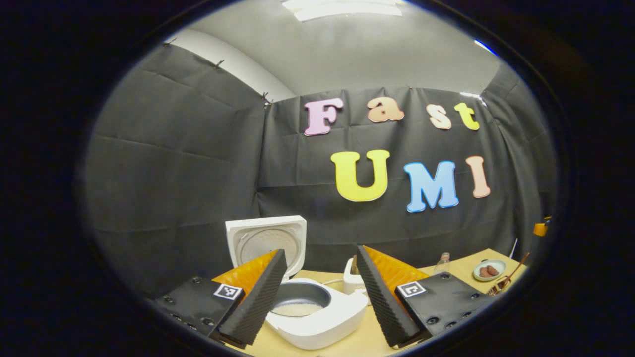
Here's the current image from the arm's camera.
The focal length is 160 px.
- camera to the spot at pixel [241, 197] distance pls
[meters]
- 0.948 m
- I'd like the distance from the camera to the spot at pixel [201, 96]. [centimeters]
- 62.2 cm
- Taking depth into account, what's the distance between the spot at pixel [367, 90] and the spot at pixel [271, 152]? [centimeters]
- 94.1 cm
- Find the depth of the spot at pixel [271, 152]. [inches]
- 44.8 in
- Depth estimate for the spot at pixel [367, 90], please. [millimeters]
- 1015 mm
